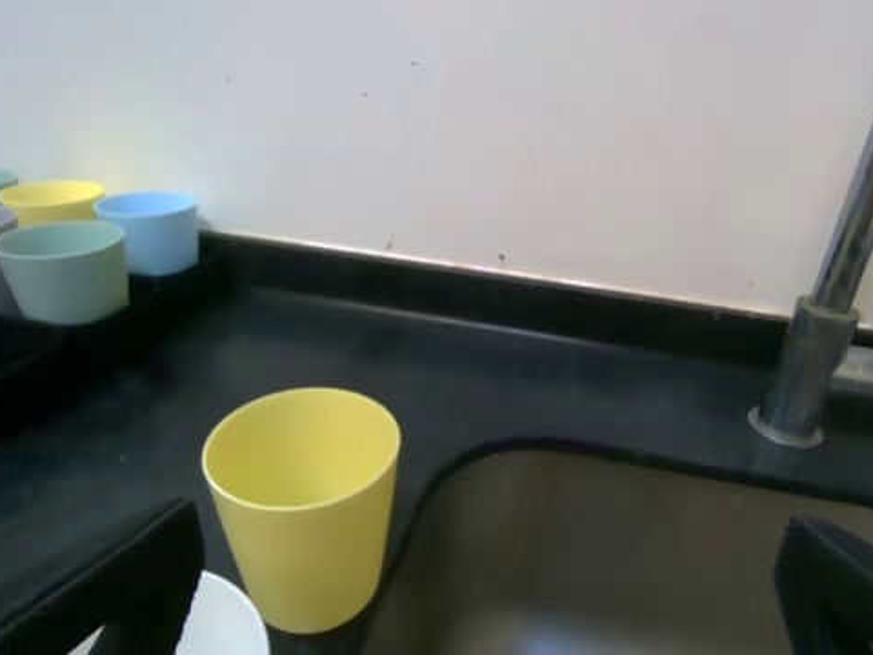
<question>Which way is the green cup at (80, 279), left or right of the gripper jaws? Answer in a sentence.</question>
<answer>Relative to the gripper, the green cup at (80, 279) is on the left.</answer>
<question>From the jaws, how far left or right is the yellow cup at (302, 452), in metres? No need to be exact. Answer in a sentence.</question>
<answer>The side offset from the fingertips to the yellow cup at (302, 452) works out to 0.09 metres left.</answer>
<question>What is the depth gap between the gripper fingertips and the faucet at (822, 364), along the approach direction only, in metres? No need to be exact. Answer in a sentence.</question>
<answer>Along where the gripper points, the separation between its tips and the faucet at (822, 364) is 0.24 metres.</answer>
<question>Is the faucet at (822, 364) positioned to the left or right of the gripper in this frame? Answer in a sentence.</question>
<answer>The faucet at (822, 364) is positioned to the gripper's right.</answer>
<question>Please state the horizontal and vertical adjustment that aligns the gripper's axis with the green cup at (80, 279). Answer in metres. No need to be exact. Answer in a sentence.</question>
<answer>In gripper coordinates, pointing the fingers straight at the green cup at (80, 279) calls for a shift of 0.28 metres left and 0.08 metres down.</answer>
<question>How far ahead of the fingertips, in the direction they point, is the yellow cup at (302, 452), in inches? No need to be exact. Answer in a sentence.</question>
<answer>The axial distance from the jaws to the yellow cup at (302, 452) is 5 inches.</answer>
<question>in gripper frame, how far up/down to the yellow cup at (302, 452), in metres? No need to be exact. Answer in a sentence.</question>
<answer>The gripper's vertical error to the yellow cup at (302, 452), expressed in its own frame, is 0.10 metres down.</answer>
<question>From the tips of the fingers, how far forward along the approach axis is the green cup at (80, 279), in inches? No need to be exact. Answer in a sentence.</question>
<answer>Depth-wise, along the approach, the green cup at (80, 279) lies in front of the fingers by 11 inches.</answer>
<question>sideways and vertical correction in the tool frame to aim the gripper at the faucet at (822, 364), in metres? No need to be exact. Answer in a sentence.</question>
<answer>In the gripper's own frame, pointing the fingers straight at the faucet at (822, 364) calls for a shift of 0.19 metres right and 0.11 metres down.</answer>
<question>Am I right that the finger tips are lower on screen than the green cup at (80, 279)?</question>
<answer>Yes.</answer>
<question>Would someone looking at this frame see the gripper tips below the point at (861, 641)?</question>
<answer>No.</answer>
